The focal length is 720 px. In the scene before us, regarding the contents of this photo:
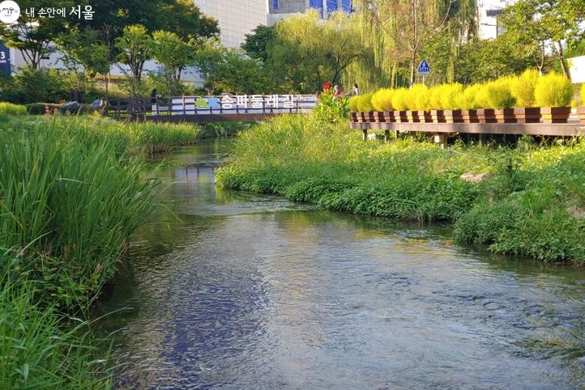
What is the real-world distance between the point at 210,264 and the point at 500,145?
7.22m

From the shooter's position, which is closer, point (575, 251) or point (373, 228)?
point (575, 251)

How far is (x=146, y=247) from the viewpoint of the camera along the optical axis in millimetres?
9019

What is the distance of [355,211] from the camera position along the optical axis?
11312mm

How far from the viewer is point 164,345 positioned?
5.31 meters

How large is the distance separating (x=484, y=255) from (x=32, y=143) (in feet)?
16.1

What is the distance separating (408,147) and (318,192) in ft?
12.2

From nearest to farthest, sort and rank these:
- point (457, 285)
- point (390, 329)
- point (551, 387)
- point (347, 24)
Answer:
point (551, 387) < point (390, 329) < point (457, 285) < point (347, 24)

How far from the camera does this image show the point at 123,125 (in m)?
22.7

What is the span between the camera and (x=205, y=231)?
10125 mm

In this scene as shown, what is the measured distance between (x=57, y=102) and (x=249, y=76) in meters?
12.3

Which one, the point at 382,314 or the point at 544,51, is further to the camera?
the point at 544,51

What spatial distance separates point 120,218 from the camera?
681 cm

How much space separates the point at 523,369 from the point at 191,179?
13379 mm

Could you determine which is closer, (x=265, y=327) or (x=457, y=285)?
(x=265, y=327)

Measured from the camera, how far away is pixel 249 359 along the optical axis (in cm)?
498

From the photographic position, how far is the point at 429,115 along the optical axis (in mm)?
16157

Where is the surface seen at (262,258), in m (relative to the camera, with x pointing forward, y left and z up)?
(8.22, 0.35, -0.73)

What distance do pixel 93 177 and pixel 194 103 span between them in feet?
111

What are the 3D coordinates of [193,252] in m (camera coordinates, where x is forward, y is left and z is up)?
(8.61, 1.19, -0.70)

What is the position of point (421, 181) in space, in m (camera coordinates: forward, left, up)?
(10.90, -1.97, 0.20)

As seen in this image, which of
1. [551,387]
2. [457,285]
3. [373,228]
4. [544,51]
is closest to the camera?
[551,387]

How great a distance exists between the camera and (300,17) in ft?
158
